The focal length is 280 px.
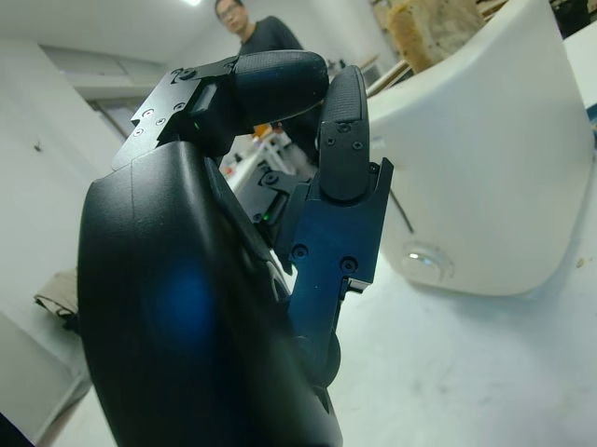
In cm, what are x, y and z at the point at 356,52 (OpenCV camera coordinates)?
(65.9, -165.0, 278.6)

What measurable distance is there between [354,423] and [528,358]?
12.4 cm

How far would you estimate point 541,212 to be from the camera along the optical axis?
178 millimetres

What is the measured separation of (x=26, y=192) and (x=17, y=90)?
0.770 metres

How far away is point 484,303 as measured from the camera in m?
0.212

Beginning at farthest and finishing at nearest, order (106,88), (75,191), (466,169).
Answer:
(106,88) → (75,191) → (466,169)

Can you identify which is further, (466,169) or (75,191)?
(75,191)

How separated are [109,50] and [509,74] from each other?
3376mm

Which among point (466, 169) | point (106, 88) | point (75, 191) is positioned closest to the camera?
point (466, 169)

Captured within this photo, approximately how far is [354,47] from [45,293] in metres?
3.121

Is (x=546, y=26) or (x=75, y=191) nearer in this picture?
(x=546, y=26)

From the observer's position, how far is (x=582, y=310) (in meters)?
0.168

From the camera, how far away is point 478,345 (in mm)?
192

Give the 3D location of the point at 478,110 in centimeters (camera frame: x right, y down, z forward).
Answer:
(10.4, -5.9, 15.3)

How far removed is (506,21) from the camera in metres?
0.167

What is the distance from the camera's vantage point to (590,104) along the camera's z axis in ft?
0.921

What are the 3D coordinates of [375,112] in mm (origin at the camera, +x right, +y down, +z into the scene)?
(52, -65, 172)

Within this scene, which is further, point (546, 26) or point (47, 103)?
point (47, 103)

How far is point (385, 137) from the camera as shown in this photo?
0.170 meters

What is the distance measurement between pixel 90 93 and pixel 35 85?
0.527 meters

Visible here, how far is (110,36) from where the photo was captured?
8.043 ft

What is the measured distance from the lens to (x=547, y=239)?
180mm

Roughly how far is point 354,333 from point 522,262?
14.9cm
